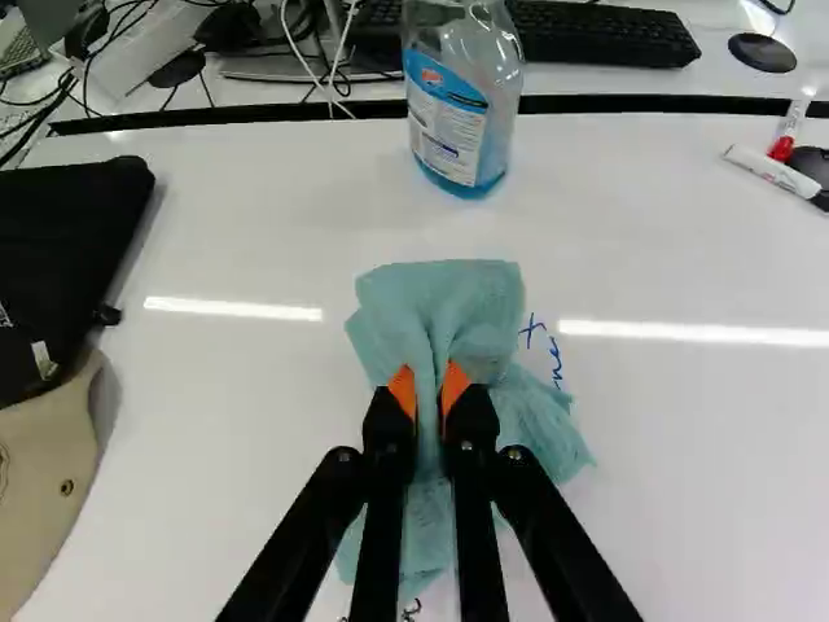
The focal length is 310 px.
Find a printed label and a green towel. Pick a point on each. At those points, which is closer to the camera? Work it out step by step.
Printed label: pixel (443, 119), depth: about 26.4 cm
Green towel: pixel (473, 292), depth: about 16.6 cm
Depths: 16.6 < 26.4
Answer: green towel
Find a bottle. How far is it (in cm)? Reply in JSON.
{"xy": [491, 78], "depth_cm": 22.9}
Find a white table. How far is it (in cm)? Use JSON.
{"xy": [248, 429], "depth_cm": 25.6}
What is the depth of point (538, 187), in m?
0.332
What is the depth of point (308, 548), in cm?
9.3
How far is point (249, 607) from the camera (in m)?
0.076
